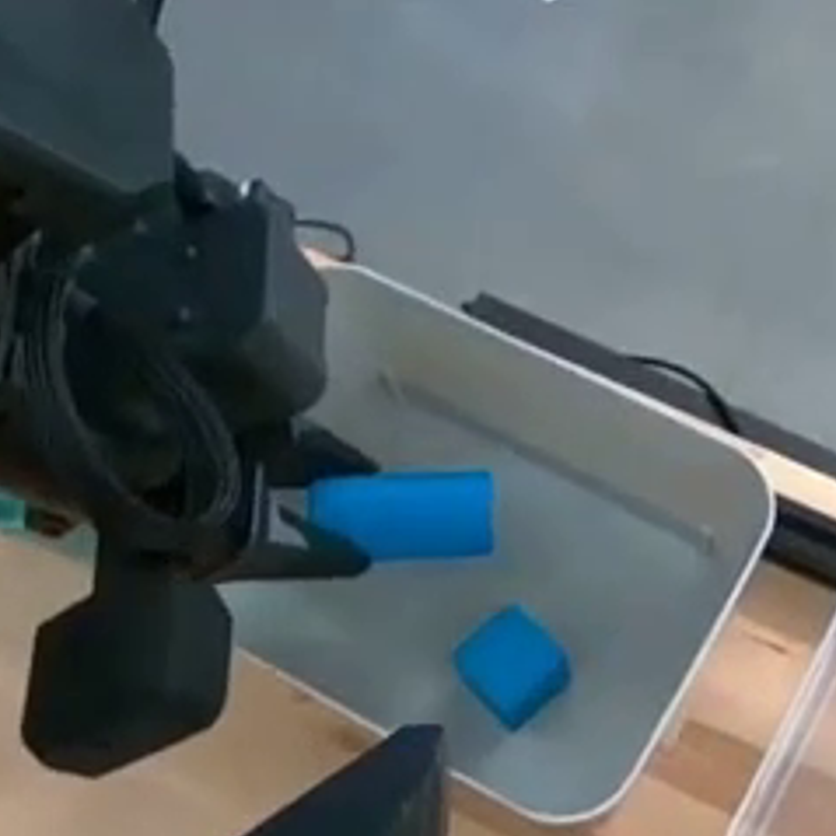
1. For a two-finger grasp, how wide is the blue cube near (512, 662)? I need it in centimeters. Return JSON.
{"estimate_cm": 3.7}
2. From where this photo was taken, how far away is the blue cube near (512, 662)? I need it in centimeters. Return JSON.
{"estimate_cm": 40.8}
